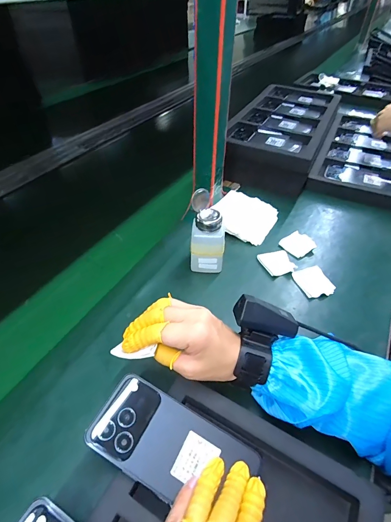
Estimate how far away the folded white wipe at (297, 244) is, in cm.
55.6
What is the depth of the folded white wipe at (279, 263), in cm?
52.0
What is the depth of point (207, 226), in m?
0.45
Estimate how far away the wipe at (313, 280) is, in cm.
49.3
